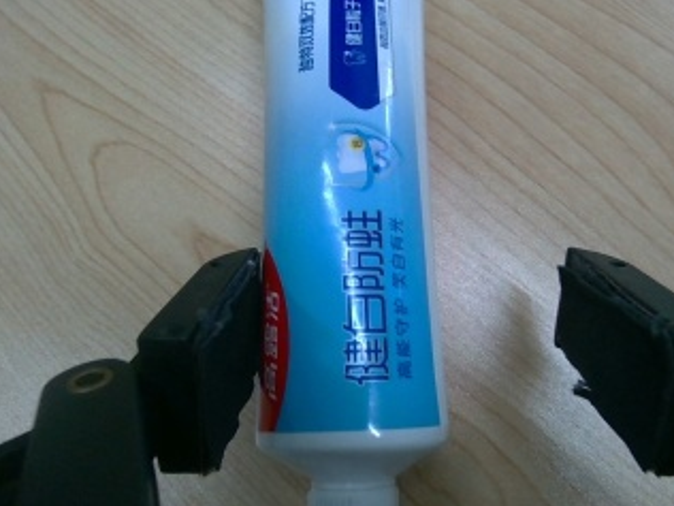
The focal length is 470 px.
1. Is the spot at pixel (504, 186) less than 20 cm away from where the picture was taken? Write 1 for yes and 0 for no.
1
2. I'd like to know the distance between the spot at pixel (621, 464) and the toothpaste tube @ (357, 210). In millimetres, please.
about 88 mm
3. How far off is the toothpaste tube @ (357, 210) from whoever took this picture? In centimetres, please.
about 9.4 cm
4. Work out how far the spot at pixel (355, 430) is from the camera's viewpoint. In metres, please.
about 0.083 m
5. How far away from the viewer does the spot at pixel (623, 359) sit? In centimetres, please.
about 7.0 cm
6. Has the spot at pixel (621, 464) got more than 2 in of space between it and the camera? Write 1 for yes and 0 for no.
1
